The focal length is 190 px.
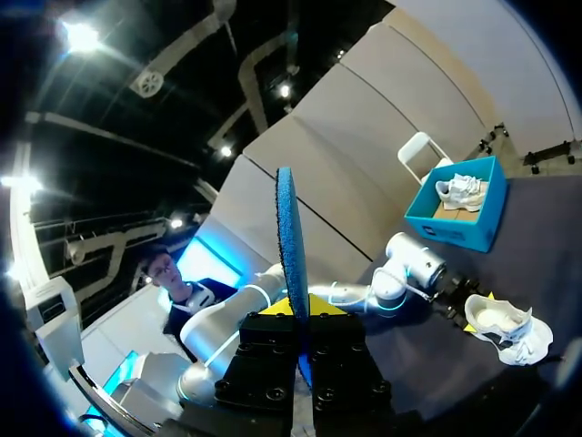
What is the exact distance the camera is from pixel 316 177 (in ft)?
5.614

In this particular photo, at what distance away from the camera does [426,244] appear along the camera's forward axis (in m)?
0.686

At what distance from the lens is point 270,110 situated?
13.302 ft

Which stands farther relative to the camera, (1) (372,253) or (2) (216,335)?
(1) (372,253)

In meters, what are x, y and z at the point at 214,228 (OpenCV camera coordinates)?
(-0.973, 0.055, 1.928)

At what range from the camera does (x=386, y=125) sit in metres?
1.679

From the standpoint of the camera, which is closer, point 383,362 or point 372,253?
point 383,362

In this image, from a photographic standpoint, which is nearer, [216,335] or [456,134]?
[216,335]

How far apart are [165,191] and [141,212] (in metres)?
0.846

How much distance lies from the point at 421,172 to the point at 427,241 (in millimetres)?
1485

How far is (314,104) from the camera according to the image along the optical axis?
1716mm

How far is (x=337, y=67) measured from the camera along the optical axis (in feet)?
4.942

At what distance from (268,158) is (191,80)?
2992 millimetres

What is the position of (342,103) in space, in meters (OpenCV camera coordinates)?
(0.400, -1.244, 1.670)

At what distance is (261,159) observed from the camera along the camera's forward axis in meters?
1.585

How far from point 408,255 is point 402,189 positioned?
66.56 inches

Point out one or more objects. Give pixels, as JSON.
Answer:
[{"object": "insole", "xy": [292, 237]}]

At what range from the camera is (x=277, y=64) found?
339.0 cm
